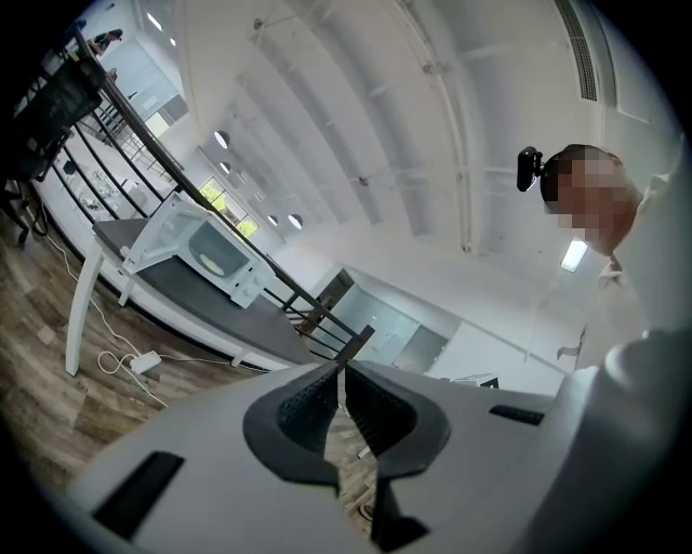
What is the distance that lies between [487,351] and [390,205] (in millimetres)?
3262

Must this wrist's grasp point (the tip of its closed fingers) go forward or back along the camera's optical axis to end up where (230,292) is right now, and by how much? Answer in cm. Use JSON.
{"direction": "forward", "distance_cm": 63.1}

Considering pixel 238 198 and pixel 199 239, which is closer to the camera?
pixel 199 239

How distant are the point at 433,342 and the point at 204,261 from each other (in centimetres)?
461.8

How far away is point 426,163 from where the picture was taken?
2106mm

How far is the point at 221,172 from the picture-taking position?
4596 mm

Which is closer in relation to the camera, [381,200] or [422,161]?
[422,161]

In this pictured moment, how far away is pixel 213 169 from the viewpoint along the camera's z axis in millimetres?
4425

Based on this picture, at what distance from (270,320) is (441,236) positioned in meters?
3.420

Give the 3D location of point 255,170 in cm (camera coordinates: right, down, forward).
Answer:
(-324.0, -405.0, 491.7)

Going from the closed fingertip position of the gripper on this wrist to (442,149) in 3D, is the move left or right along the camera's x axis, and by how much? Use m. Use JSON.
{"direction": "right", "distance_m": 1.362}

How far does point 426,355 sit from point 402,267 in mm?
2368

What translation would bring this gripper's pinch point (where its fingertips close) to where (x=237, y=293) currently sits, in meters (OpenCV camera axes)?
(-0.543, 0.012, 0.627)

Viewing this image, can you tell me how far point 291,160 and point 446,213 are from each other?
418.9 centimetres

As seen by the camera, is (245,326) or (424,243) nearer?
(245,326)

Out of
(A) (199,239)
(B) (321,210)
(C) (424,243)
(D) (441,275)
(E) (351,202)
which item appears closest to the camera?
(A) (199,239)

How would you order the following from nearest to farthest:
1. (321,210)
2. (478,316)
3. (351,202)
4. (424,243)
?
(478,316)
(424,243)
(351,202)
(321,210)

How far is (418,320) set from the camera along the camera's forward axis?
13.682 feet

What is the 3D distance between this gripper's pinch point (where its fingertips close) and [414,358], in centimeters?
452.2

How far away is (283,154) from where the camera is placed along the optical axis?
3.798m

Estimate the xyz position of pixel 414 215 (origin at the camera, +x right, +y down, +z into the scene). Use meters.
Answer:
(1.483, -1.371, 3.170)

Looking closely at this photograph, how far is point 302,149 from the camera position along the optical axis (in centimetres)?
344.1

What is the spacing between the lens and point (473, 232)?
88.63 inches

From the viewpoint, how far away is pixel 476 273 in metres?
2.382

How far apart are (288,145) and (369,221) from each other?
300.8 cm

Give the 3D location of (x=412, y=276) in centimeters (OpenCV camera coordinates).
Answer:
(130.5, -8.3, 300.1)

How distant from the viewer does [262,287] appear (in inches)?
31.54
